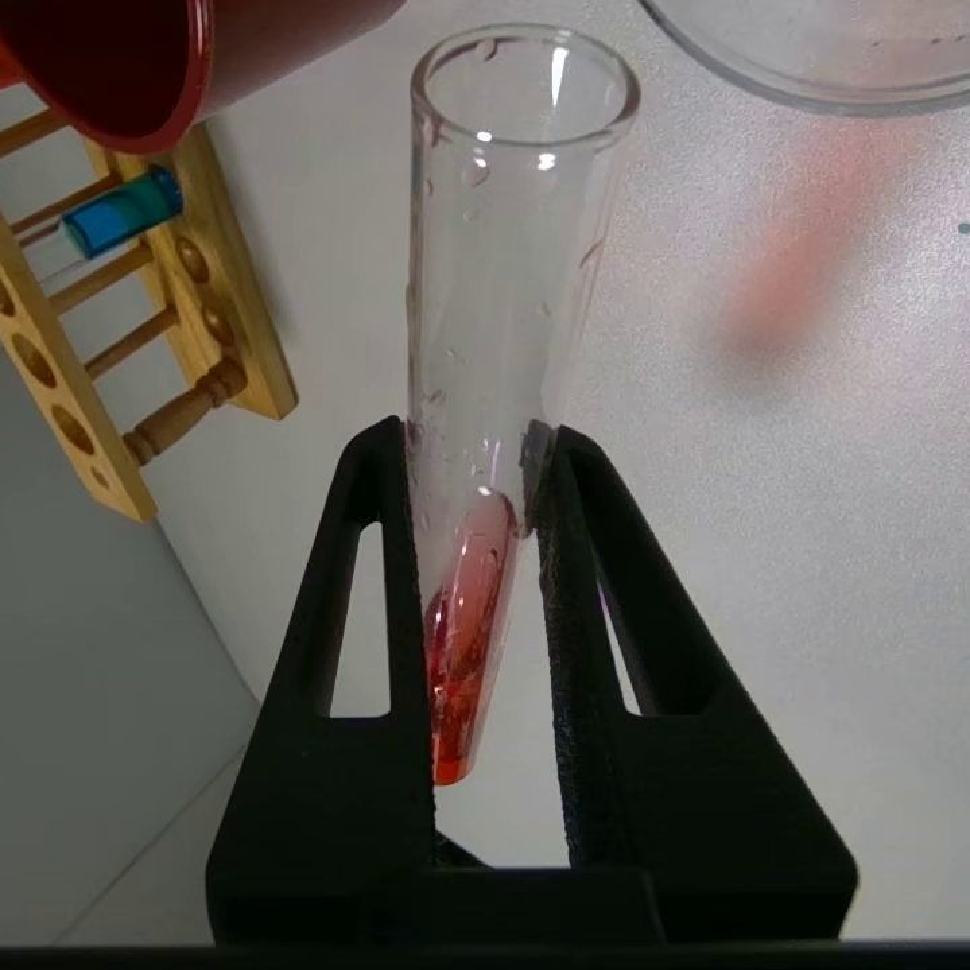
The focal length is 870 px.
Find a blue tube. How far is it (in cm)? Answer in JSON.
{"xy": [107, 220], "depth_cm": 29.7}
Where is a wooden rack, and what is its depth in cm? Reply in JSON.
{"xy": [190, 253], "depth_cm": 34.1}
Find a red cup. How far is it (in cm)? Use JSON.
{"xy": [136, 65], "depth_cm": 17.8}
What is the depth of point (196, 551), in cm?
61.1
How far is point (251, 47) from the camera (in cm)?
14.8
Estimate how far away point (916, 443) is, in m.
0.199
